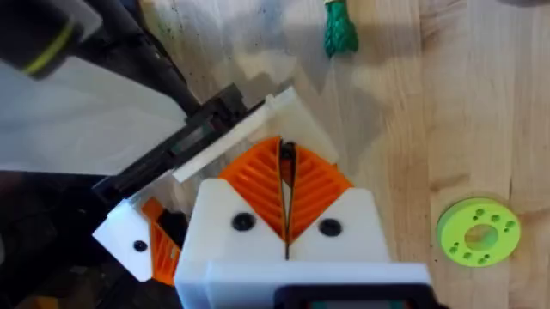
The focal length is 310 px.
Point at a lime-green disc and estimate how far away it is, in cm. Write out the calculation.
Position in the image: (478, 249)
Edge pixels: (451, 259), (505, 206)
Span in pixels = √((505 - 451)² + (259 - 206)²) = 76 px
Physical span ≈ 8.9 cm
Distance = focal length · physical span / span in pixels = 310 · 8.9 / 76 = 36.3 cm
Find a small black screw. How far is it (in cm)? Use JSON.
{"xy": [243, 222], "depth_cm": 13.5}
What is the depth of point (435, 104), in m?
0.350
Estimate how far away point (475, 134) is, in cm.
35.7
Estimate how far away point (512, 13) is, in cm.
31.7
